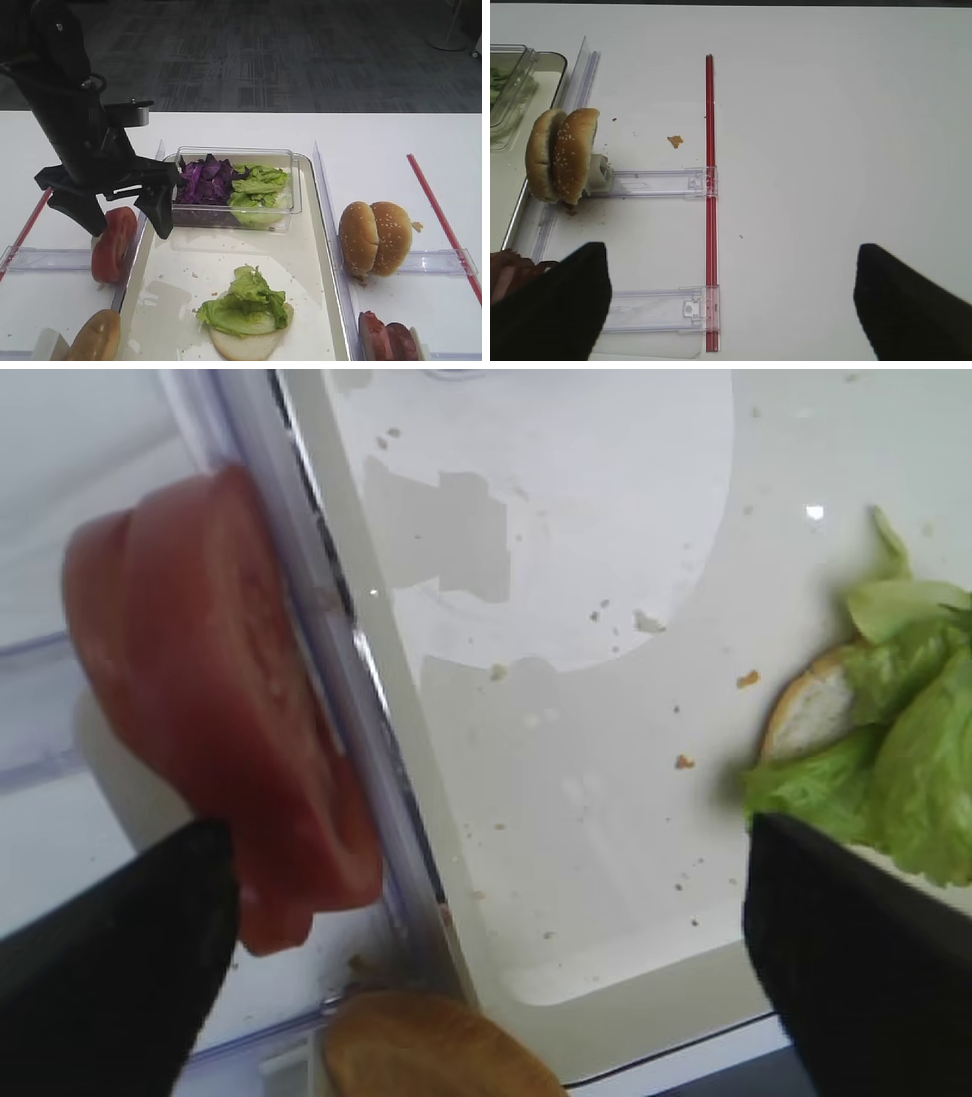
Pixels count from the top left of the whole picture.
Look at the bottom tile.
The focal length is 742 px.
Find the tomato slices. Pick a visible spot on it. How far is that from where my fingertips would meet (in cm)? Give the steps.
Where the fingertips would meet: pixel (494, 868), depth ~ 12.1 cm
Tomato slices: pixel (213, 704), depth ~ 11.1 cm
Ahead = object depth - fingertip depth = 11.1 - 12.1 = -1.0 cm
Right of the fingertips ~ -4.2 cm
Down from the fingertips ~ -2.7 cm
Total distance = sqrt(ahead**2 + right**2 + down**2) = sqrt((-1.0)**2 + (-4.2)**2 + (-2.7)**2) = 5.1 cm
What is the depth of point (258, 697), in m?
0.114
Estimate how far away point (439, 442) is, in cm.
17.6
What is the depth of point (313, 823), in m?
0.130
